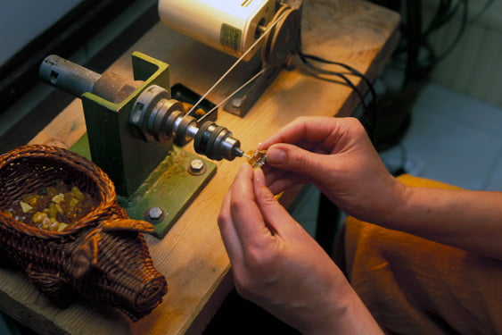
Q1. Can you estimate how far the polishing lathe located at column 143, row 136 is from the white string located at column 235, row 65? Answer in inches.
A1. 8.6 in

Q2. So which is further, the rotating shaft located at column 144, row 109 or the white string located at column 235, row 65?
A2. The white string is the more distant one.

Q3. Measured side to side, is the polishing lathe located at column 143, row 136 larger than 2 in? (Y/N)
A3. Y.

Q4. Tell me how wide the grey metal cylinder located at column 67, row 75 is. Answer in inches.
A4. Somewhere near 1.4 in.

